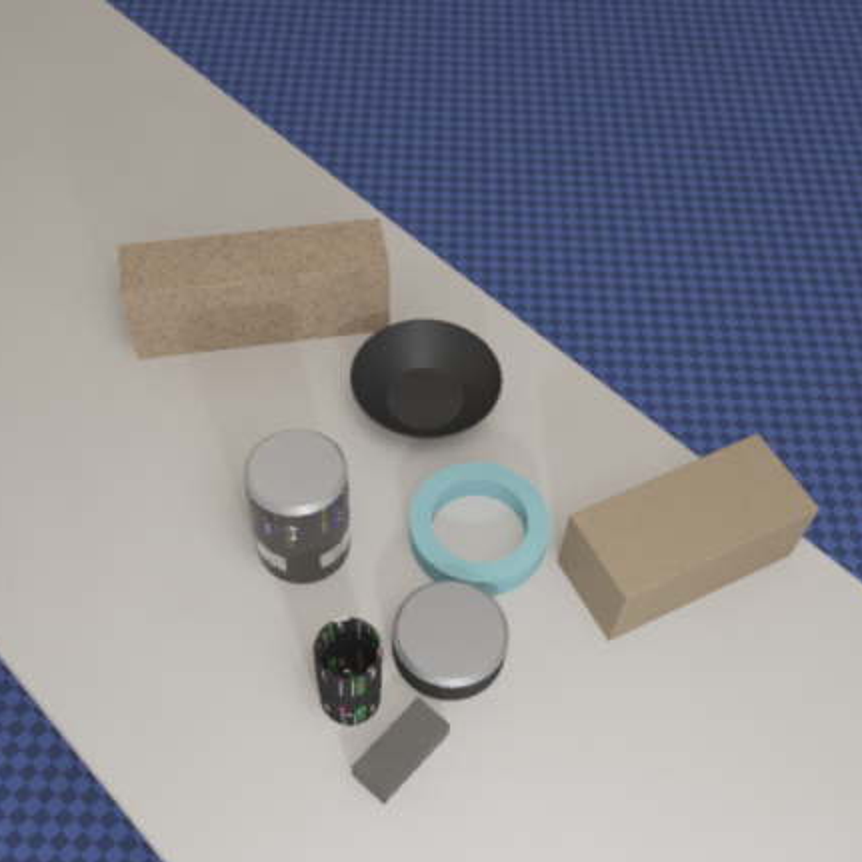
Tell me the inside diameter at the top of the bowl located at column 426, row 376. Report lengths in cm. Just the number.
12.5

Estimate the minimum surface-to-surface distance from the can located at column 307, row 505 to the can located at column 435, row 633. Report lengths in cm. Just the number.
6.4

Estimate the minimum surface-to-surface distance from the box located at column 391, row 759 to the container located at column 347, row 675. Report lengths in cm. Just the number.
1.9

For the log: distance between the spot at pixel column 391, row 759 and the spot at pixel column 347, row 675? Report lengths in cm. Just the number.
7.9

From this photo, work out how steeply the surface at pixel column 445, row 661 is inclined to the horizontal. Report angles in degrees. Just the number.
0

